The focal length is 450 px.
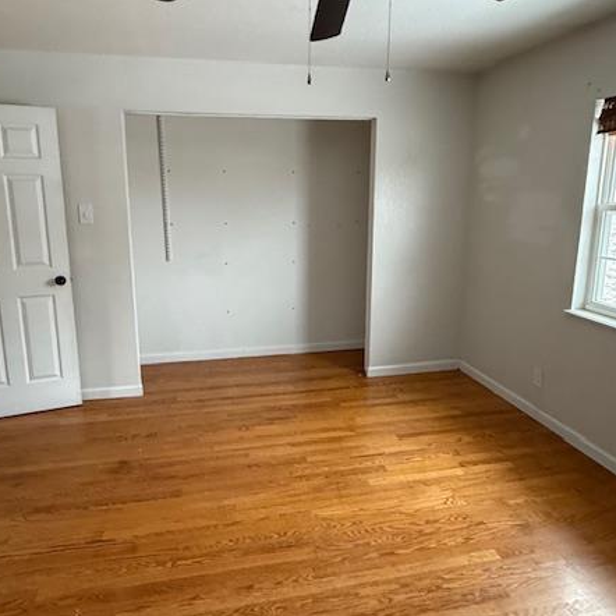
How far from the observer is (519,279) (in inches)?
122

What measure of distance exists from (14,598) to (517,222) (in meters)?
3.31

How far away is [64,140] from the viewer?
285 centimetres

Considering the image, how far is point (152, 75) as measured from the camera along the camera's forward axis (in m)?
2.86

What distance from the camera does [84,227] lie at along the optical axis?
117 inches

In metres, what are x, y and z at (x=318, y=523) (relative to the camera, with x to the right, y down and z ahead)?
(0.04, 0.96, 2.06)

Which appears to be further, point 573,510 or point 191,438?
point 191,438

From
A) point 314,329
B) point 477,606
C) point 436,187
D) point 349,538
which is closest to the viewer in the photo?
point 477,606

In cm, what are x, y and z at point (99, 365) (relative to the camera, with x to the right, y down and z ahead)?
(-152, 41, 322)

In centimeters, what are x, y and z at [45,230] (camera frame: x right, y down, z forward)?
(-171, -51, 282)

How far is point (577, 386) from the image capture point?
267 cm

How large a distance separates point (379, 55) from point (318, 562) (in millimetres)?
2885

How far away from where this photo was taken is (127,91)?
2.86 meters

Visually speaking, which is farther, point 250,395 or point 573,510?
point 250,395

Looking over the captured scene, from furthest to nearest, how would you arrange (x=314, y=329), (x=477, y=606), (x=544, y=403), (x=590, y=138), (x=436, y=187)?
(x=314, y=329) → (x=436, y=187) → (x=544, y=403) → (x=590, y=138) → (x=477, y=606)

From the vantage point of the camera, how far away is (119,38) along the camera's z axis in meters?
2.47

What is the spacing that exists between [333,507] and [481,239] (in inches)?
90.8

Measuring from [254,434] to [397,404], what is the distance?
3.46 ft

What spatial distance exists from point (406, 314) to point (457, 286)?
0.50 meters

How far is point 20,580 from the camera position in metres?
1.72

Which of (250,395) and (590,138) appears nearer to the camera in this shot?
(590,138)

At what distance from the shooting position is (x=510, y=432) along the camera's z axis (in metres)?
2.85

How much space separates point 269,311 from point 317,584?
2674 millimetres
